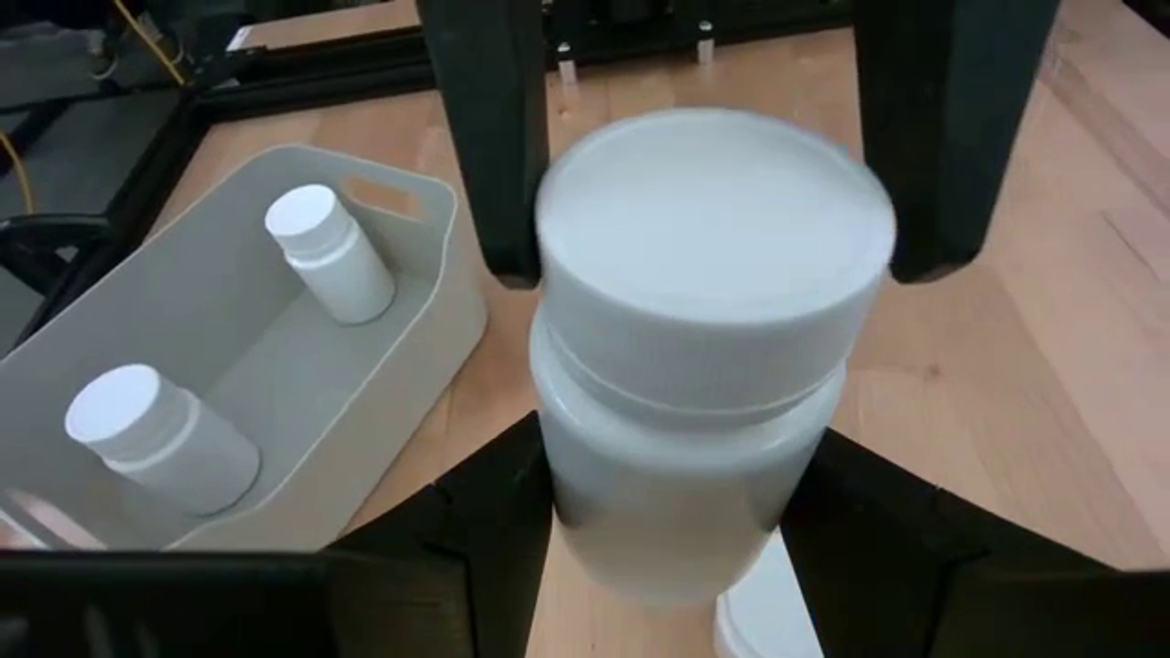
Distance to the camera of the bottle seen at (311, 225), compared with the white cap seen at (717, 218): farther.
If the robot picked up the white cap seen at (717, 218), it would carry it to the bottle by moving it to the left in the frame.
